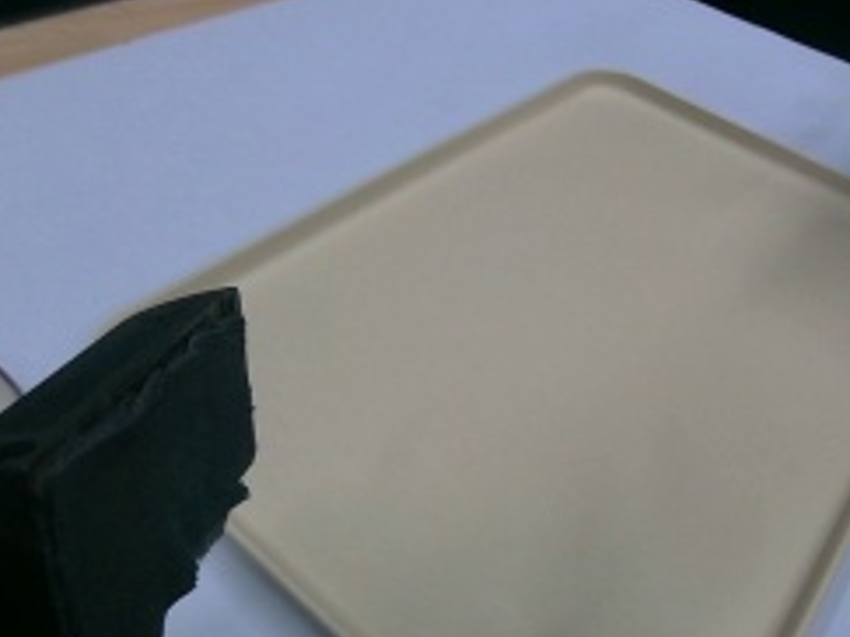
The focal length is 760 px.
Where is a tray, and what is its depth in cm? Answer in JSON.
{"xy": [596, 330], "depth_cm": 34.1}
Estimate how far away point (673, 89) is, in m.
0.523
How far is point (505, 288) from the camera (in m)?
0.352
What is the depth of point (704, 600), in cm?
25.5
